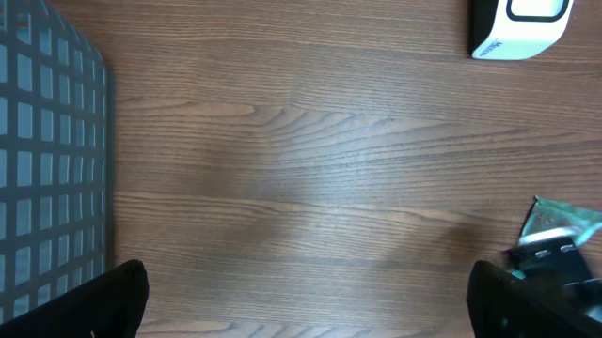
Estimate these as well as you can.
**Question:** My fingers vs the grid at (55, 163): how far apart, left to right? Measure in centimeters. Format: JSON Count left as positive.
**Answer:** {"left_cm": 21}

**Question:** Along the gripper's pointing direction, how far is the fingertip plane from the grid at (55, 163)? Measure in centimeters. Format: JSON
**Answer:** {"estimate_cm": 17}

